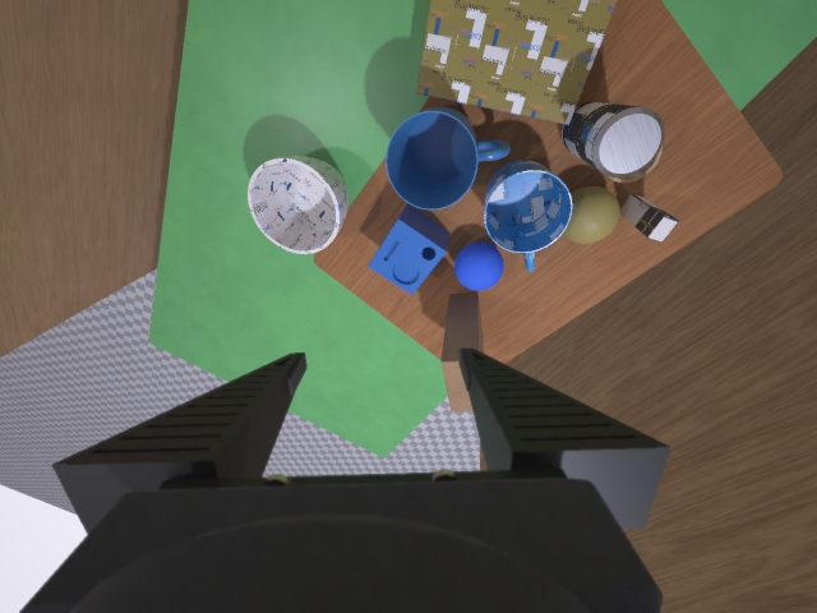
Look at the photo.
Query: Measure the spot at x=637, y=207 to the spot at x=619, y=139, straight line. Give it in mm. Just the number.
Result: 151
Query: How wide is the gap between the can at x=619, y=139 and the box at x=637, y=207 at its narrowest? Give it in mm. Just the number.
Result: 74
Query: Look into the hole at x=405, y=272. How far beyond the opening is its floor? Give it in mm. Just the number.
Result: 6
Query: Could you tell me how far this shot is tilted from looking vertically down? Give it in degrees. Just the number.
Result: 34
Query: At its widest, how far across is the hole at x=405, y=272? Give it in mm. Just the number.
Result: 36
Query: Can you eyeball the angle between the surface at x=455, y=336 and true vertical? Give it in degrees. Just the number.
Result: 0
